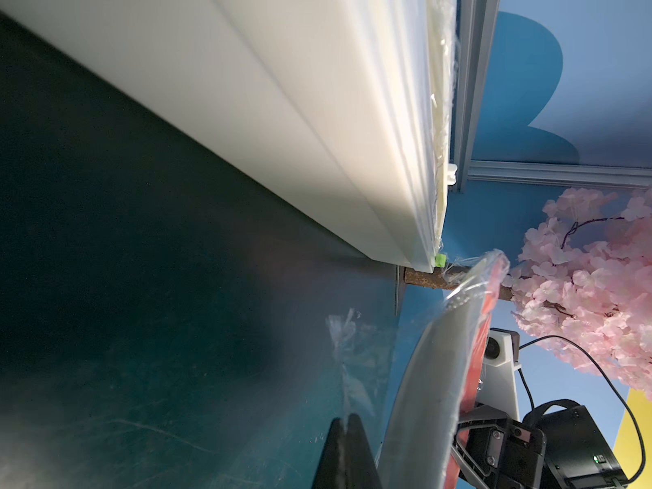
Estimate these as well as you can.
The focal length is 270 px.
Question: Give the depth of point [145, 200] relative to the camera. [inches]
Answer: Approximately 4 in

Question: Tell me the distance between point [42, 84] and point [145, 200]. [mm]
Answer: Approximately 33 mm

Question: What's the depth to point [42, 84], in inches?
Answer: Approximately 3 in

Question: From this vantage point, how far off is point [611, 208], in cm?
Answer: Approximately 45 cm

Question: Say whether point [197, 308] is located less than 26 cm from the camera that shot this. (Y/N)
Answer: Y

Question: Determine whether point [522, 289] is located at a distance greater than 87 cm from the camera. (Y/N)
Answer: N

